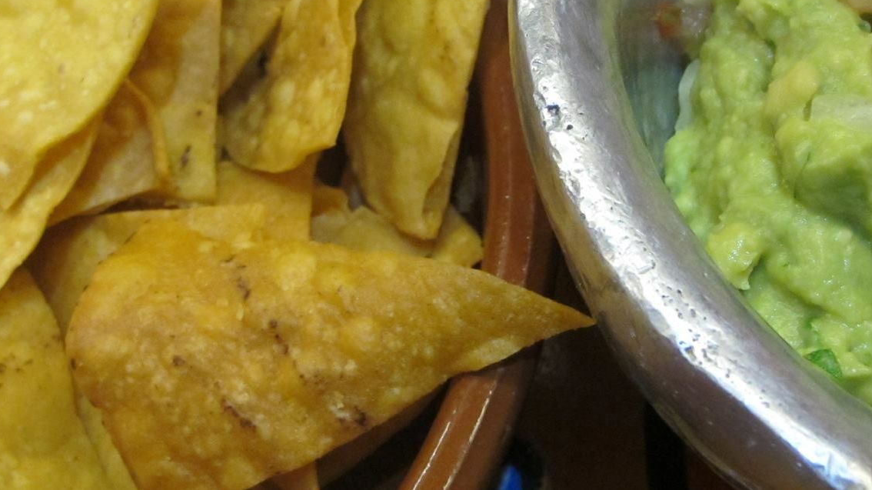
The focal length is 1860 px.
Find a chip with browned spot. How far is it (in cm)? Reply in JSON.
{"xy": [279, 347], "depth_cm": 25.6}
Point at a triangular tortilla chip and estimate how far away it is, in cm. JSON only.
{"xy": [424, 38], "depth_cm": 28.3}
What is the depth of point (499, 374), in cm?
25.9
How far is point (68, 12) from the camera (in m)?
0.283
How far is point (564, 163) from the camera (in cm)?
23.1
